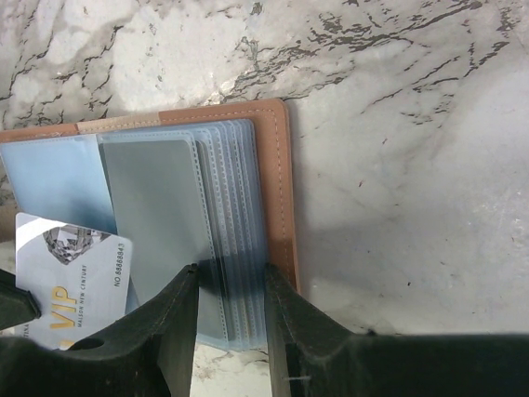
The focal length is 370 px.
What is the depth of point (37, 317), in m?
0.181
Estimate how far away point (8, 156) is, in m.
0.176
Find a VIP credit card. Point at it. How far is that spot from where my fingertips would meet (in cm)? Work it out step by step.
Where the fingertips would meet: at (234, 273), depth ~ 14.9 cm
VIP credit card: at (72, 267), depth ~ 17.3 cm
Ahead = object depth - fingertip depth = 17.3 - 14.9 = 2.4 cm
Right of the fingertips ~ -7.8 cm
Down from the fingertips ~ 0.0 cm
Distance = sqrt(ahead**2 + right**2 + down**2) = sqrt(2.4**2 + (-7.8)**2 + 0.0**2) = 8.2 cm
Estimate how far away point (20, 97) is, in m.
0.191
